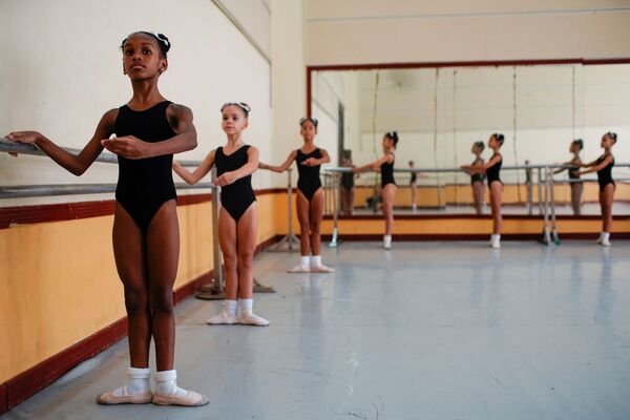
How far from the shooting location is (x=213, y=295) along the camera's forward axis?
4.40m

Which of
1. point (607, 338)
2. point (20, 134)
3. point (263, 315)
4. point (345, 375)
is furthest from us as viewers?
point (263, 315)

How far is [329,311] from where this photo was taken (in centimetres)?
389

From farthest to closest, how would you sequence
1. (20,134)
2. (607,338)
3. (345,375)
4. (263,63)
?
(263,63) → (607,338) → (345,375) → (20,134)

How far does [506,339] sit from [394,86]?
6.78 meters

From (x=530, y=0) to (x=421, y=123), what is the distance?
7.79 ft

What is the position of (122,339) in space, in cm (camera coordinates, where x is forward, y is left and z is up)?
(326, 101, -68)

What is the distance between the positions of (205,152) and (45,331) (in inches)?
107

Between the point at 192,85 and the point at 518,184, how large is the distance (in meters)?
7.34

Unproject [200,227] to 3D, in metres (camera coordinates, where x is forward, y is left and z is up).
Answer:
(4.84, 0.89, -0.13)

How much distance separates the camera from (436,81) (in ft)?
30.9

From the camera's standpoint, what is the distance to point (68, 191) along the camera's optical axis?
244 cm

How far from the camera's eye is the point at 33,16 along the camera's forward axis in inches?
95.3

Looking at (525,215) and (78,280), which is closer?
(78,280)

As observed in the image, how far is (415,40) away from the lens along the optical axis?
29.1 ft

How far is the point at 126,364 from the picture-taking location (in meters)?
2.79

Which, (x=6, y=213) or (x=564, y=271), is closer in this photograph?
(x=6, y=213)

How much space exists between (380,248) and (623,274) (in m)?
3.04

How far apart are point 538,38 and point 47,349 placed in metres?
8.14

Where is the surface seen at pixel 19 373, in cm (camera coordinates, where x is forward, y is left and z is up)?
(230, 109, -60)

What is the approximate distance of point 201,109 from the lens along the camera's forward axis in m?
4.84

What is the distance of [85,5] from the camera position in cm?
291

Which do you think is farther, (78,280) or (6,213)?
(78,280)
